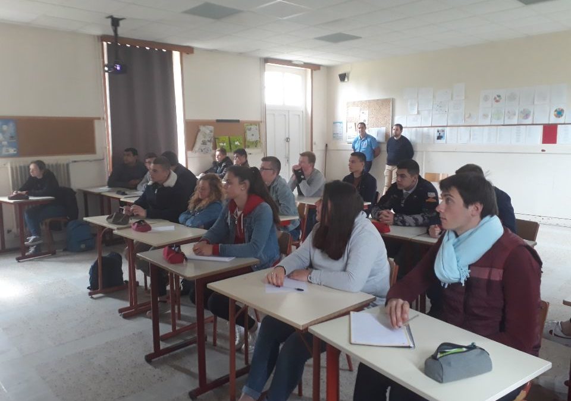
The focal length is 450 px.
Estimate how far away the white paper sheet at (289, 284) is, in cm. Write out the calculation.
Opposite edges: (265, 285), (307, 284)
Real size ≈ 19.7 cm
Size in the image = sqrt((307 - 265)^2 + (285 - 284)^2) = 42 px
Depth = focal length * real size / size in the image = 450 * 19.7 / 42 = 211.1 cm
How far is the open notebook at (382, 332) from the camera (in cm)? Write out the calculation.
Opposite edges: (349, 328), (411, 332)
Real size ≈ 22.5 cm
Size in the image = sqrt((411 - 349)^2 + (332 - 328)^2) = 62 px
Depth = focal length * real size / size in the image = 450 * 22.5 / 62 = 163.3 cm
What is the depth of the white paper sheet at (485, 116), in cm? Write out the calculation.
Opposite edges: (485, 107), (485, 124)
Real size ≈ 29.9 cm
Size in the image = 124 - 107 = 17 px
Depth = focal length * real size / size in the image = 450 * 29.9 / 17 = 791.5 cm
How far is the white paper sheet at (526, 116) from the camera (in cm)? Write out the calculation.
Opposite edges: (525, 107), (525, 124)
Real size ≈ 26.8 cm
Size in the image = 124 - 107 = 17 px
Depth = focal length * real size / size in the image = 450 * 26.8 / 17 = 709.4 cm
